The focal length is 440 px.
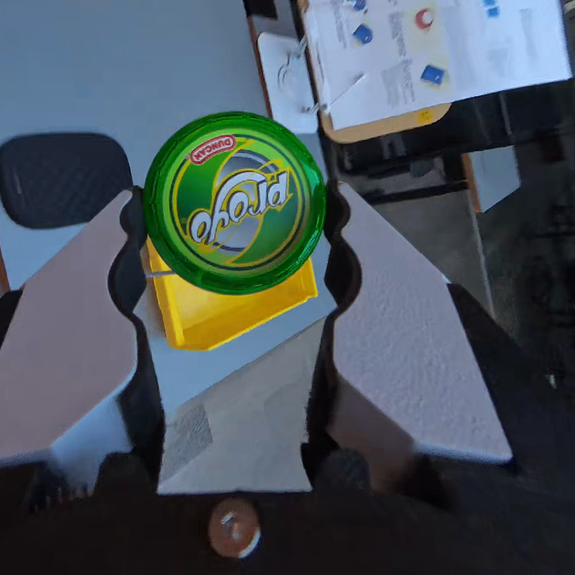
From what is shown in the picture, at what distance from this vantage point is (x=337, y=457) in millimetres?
67

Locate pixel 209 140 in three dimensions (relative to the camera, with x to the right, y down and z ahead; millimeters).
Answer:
(-25, -46, 127)

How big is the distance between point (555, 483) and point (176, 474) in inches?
67.99

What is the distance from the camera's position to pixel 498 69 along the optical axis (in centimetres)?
75.4

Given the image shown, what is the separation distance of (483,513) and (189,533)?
36 mm

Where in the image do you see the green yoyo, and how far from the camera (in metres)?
(234, 204), 0.132 metres

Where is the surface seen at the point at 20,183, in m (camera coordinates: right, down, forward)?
(-0.337, -0.134, 0.502)

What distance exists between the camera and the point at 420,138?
1.636 m

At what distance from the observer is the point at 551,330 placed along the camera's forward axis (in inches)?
174.85

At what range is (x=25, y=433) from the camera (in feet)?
0.210

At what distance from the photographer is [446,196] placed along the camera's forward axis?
3.839 meters

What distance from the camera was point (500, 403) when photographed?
7.6cm

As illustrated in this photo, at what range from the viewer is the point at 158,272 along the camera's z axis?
633 millimetres
